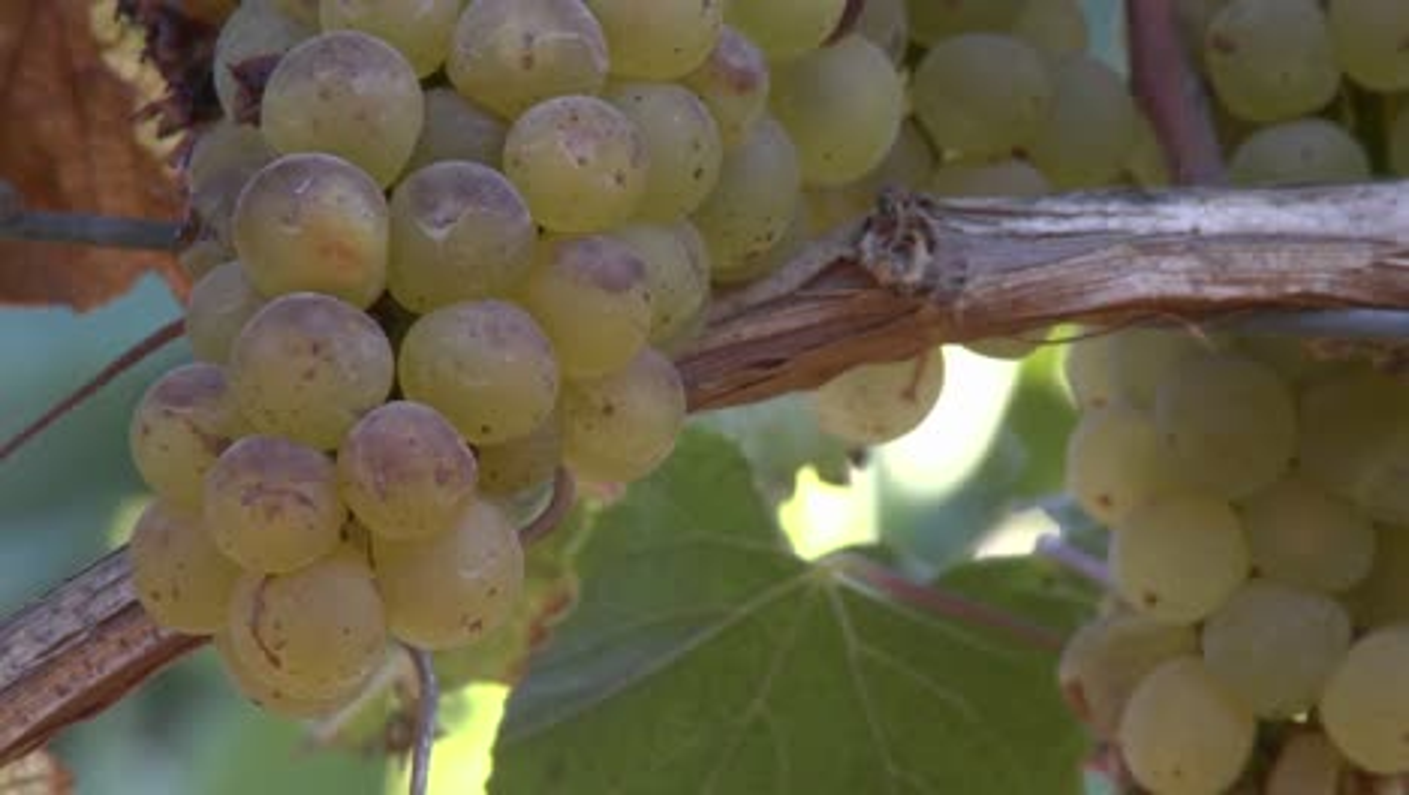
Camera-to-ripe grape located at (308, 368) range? 340 mm
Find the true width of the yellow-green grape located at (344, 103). 14 mm
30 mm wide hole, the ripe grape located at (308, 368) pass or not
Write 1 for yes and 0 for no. 1
